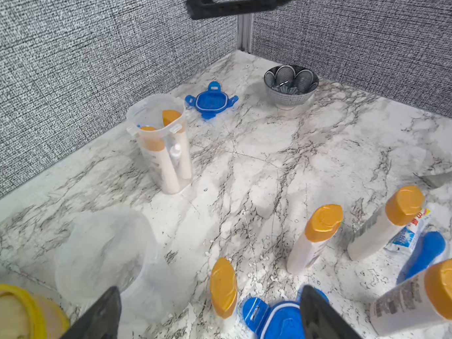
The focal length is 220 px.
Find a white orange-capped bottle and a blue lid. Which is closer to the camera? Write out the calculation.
White orange-capped bottle: at (324, 222), depth ≈ 20.8 cm
Blue lid: at (212, 101), depth ≈ 52.1 cm
Depths: 20.8 < 52.1
Answer: white orange-capped bottle
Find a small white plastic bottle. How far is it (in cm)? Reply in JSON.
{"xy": [434, 298], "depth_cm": 17.4}
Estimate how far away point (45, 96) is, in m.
0.418
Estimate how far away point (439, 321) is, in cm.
17.6
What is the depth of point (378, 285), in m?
0.277
